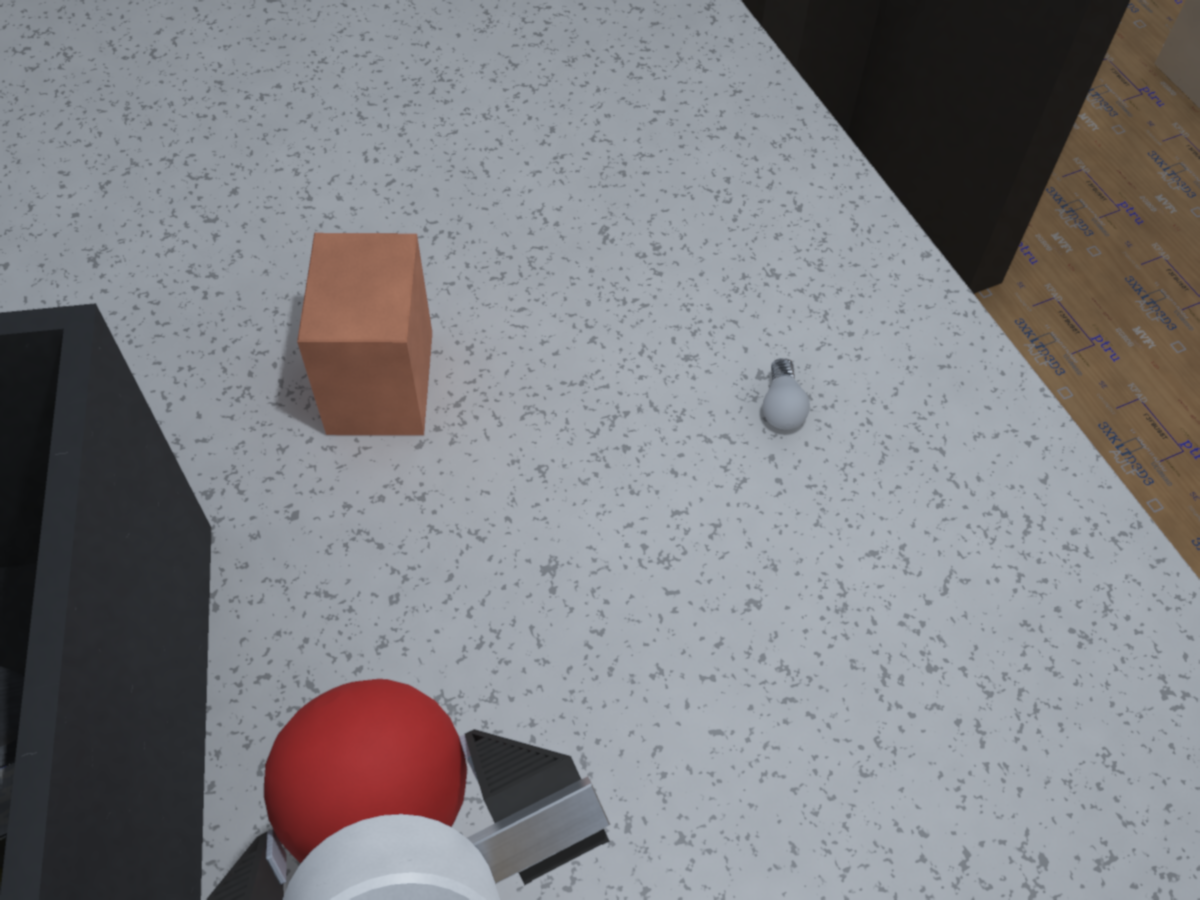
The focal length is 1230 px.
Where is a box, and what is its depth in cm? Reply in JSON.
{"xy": [367, 333], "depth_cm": 55.8}
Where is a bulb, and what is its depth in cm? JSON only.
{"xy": [785, 397], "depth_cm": 61.1}
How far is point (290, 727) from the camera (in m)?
0.404
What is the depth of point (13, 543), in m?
0.559
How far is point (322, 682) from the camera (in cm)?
55.1
